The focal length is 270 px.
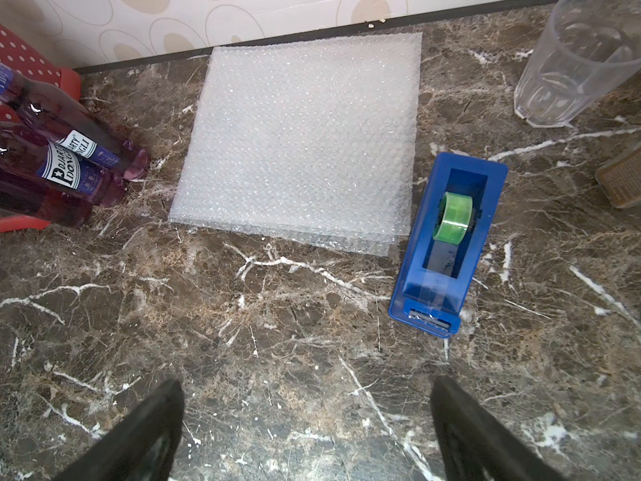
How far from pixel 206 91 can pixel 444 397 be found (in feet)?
1.481

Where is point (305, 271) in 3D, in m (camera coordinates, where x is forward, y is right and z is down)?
(0.322, -0.020, 0.034)

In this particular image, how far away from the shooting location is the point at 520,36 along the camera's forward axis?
340 millimetres

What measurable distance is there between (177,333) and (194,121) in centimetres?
28.2

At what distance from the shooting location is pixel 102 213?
400 millimetres

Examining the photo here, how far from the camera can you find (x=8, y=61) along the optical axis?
1.176 feet

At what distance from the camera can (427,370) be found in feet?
0.910

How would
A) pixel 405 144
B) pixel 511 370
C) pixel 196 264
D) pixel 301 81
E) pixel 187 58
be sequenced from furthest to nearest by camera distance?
pixel 187 58 → pixel 301 81 → pixel 196 264 → pixel 405 144 → pixel 511 370

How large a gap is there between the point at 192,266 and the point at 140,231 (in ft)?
0.350

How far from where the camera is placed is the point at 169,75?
1.443 ft

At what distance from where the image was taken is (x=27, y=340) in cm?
37.5

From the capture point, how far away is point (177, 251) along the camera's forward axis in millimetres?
361

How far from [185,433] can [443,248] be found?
0.339 m

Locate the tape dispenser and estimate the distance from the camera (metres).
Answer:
(448,246), 0.242 metres

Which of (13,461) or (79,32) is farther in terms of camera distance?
(79,32)

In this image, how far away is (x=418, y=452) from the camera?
0.263 meters

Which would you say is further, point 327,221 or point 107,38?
point 107,38

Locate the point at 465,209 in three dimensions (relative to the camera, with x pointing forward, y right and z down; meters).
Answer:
(0.232, 0.120, -0.024)
